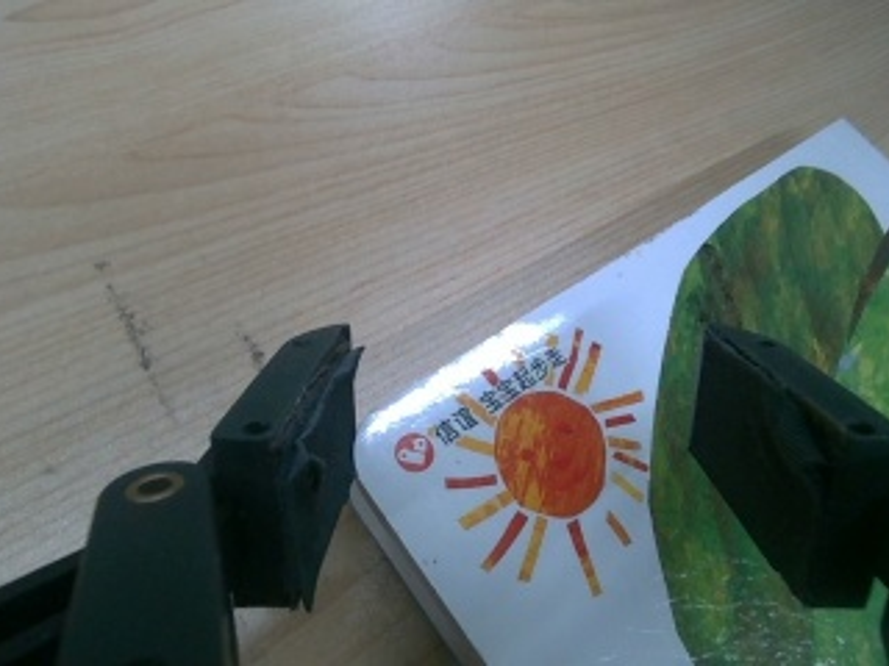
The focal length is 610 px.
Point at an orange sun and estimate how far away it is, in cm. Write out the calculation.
Location: (554, 450)
Opposite edges: (457, 442), (647, 473)
Size in pixels = √((647 − 457)² + (473 − 442)²) = 193 px
Actual size ≈ 3.6 cm
Depth = focal length × actual size ÷ size in pixels = 610 × 3.6 ÷ 193 = 11.4 cm
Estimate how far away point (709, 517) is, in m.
0.11
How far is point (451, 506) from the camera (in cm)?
9.9
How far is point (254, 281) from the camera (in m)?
0.14
